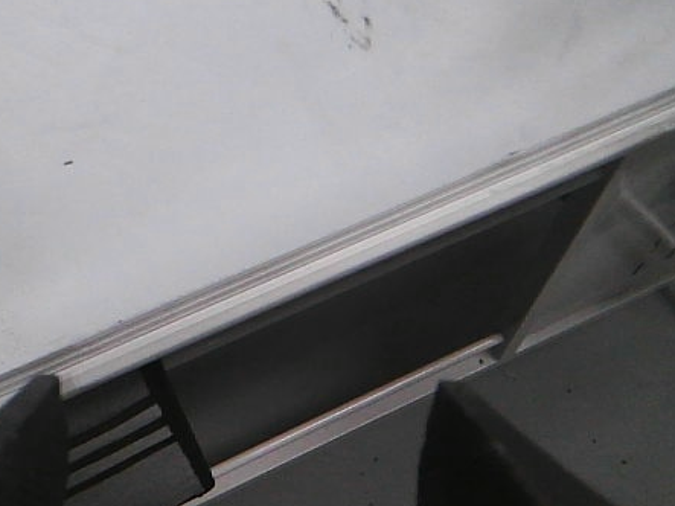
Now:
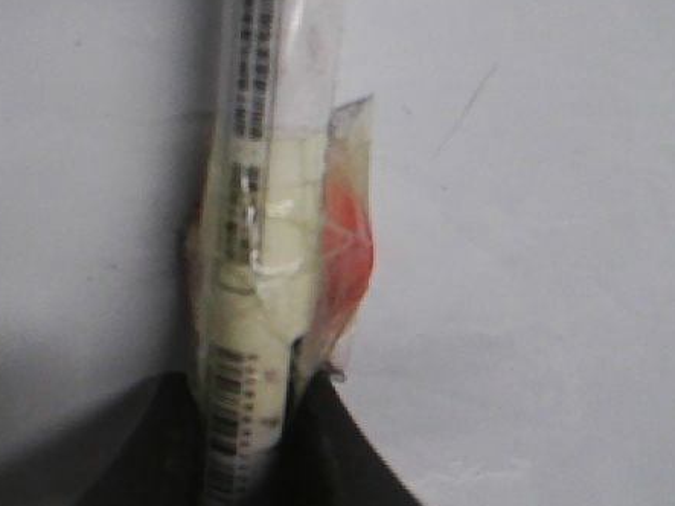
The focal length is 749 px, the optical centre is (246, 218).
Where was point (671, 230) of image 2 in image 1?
[198, 14]
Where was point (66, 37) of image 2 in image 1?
out of view
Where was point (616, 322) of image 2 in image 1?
[195, 70]
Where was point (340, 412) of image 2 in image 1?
on the gripper
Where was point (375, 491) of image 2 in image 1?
on the gripper
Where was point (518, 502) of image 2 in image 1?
[194, 186]
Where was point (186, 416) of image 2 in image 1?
on the gripper
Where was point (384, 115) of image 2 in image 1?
out of view
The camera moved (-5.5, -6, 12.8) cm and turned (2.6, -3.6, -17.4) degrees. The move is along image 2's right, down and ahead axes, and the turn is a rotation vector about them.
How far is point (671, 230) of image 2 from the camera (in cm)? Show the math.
In image 1: (198, 14)
Lens distortion: small
With the camera's turn undone = (198, 14) rotated by (-2.6, 3.6, 17.4) degrees = (302, 52)
Disparity in x = 302 - 671 = -369 px
Pixels from centre = 302 - 246 = 56 px
Depth = (focal length * move right - pixels from centre * move ahead) / disparity = (749 * (-5.5) - 56 * 12.8) / (-369) = (-4119.5 - 716.8) / (-369) = -4836.3 / (-369) = 13.1 cm
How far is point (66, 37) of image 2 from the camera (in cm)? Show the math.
In image 1: out of view, so can't triangulate
Depth ≈ 10.7 cm
